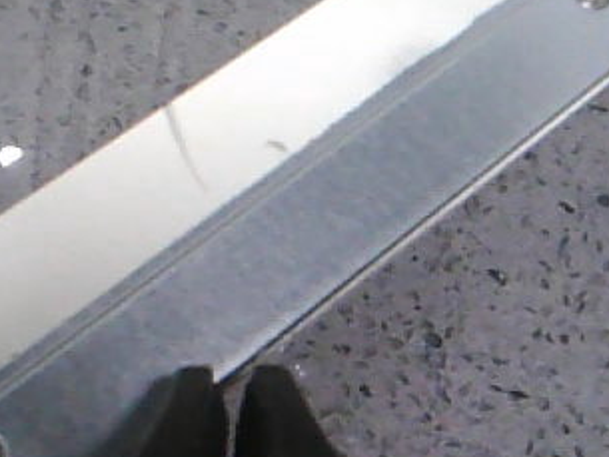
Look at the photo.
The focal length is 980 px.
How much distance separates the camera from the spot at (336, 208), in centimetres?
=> 12.3 cm
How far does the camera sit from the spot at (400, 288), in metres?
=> 0.159 m
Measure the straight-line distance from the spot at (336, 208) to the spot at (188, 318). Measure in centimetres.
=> 2.3 cm
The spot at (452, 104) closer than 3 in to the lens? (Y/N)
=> N
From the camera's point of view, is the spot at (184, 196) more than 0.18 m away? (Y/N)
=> N
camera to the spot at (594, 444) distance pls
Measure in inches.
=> 6.1 in
